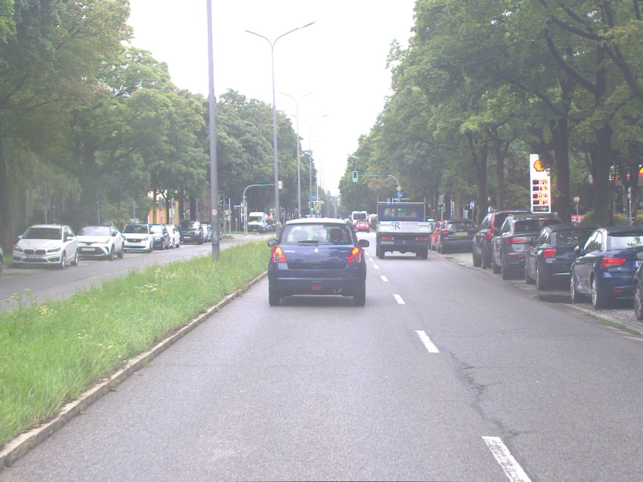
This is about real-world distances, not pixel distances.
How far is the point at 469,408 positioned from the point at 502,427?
1.03 m

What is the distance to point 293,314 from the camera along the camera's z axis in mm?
21984

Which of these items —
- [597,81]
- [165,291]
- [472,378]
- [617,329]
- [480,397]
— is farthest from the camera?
[597,81]

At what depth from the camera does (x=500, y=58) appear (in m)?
37.8

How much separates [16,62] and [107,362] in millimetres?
39520

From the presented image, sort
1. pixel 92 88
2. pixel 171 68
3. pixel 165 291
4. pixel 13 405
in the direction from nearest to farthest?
1. pixel 13 405
2. pixel 165 291
3. pixel 92 88
4. pixel 171 68

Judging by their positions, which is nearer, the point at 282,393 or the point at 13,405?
the point at 13,405

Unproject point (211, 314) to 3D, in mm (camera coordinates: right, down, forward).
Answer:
(-1589, 1065, 20039)

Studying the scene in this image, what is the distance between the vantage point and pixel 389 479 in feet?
26.3

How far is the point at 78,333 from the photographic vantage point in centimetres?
1402

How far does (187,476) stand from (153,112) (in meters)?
64.7

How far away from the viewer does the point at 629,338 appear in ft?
58.3

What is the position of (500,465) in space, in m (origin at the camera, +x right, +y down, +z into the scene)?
(1.13, 1.41, 8.69)

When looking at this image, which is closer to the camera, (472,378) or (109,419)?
(109,419)

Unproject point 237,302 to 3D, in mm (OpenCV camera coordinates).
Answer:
(-1456, 1063, 23924)

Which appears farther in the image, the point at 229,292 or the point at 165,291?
the point at 229,292

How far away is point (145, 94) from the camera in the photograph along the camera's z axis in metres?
70.9

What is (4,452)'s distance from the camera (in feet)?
27.4

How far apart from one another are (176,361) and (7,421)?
5.86 meters

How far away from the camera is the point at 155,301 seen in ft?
60.1

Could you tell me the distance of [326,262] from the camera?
889 inches

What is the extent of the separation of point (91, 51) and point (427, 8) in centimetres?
1269

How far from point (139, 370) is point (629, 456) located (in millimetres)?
5554
